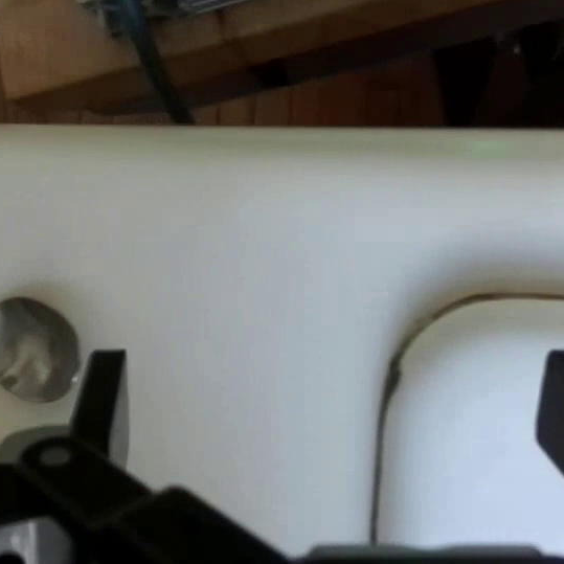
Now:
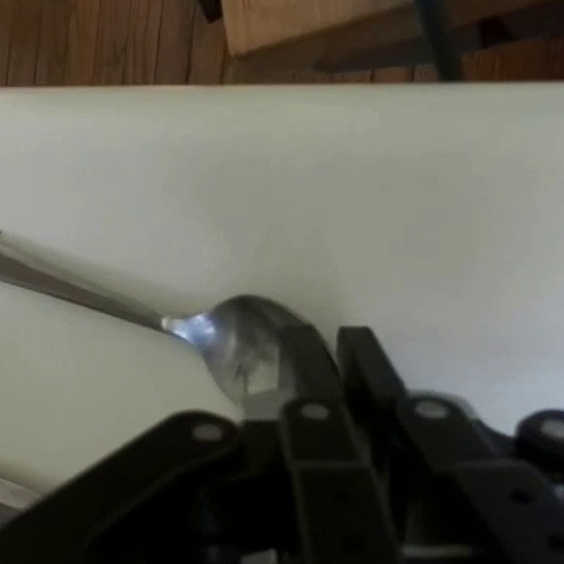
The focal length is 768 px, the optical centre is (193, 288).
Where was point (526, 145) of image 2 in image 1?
[175, 170]
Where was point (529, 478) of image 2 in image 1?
on the gripper
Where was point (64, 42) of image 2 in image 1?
out of view
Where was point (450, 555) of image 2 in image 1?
on the gripper
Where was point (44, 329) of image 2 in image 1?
out of view
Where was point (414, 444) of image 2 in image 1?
on the gripper
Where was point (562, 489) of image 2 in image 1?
on the gripper
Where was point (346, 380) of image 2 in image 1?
on the gripper
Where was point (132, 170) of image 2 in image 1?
out of view
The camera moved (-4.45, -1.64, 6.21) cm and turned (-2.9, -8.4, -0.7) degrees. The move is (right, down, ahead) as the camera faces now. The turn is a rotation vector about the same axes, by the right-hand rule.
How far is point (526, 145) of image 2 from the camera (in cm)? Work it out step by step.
In image 1: (175, 170)
Lens distortion: small
Corrected for the turn = (175, 170) rotated by (2.9, 8.4, 0.7) degrees = (290, 129)
Parallax in x = 290 - 526 = -236 px
Pixels from centre = 290 - 193 = 97 px
Depth = (focal length * move right - pixels from centre * move ahead) / parallax = (768 * (-4.45) - 97 * 6.21) / (-236) = (-3417.6 - 602.37) / (-236) = -4019.97 / (-236) = 17.0 cm
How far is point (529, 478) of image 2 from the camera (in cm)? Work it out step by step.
In image 1: it moves with the camera, so can't triangulate
Depth: about 10.0 cm
